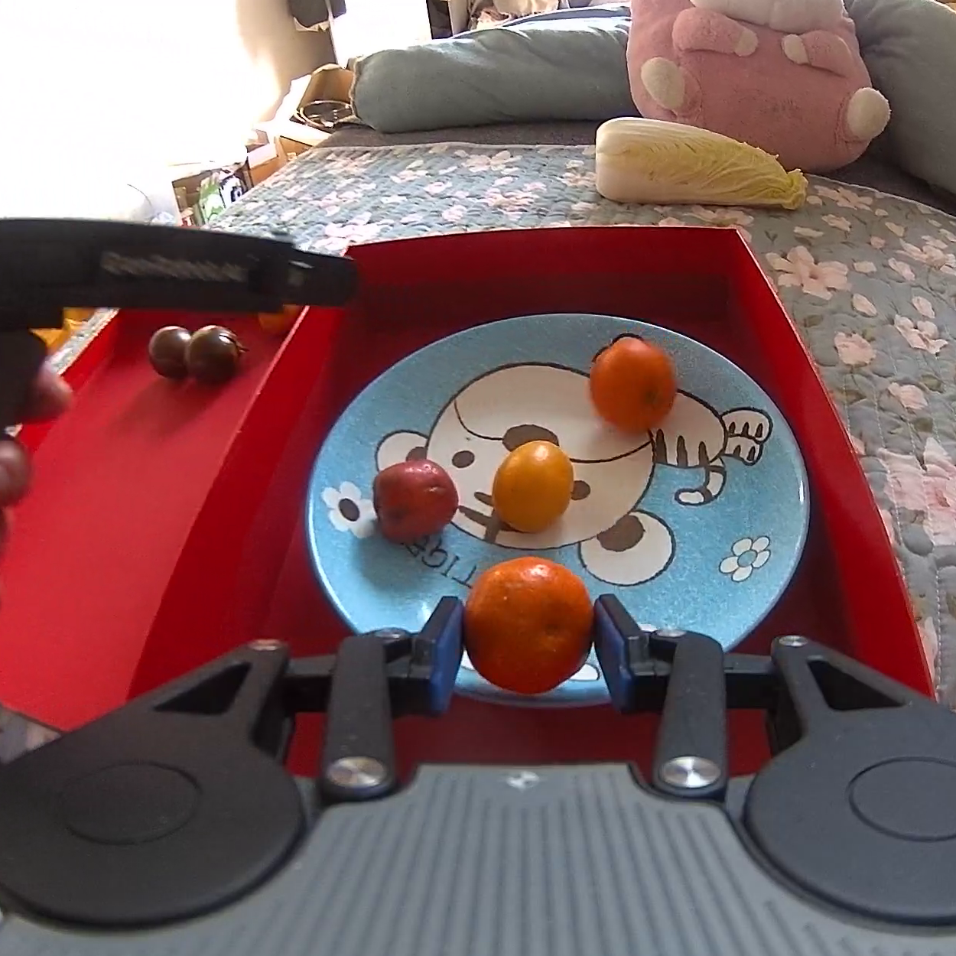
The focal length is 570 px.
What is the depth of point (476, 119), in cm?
69.5
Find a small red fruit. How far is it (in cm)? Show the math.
Pixel: (416, 502)
Edge pixels: (375, 510), (455, 488)
Size in pixels = sqrt((455 - 375)^2 + (510 - 488)^2) = 83 px
Actual size ≈ 3.4 cm
Depth = focal length * actual size / size in pixels = 570 * 3.4 / 83 = 23.3 cm
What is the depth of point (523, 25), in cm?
67.5
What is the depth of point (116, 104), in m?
1.02
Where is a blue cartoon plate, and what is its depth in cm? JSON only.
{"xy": [688, 519], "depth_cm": 23.0}
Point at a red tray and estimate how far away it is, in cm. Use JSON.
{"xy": [157, 547], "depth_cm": 24.4}
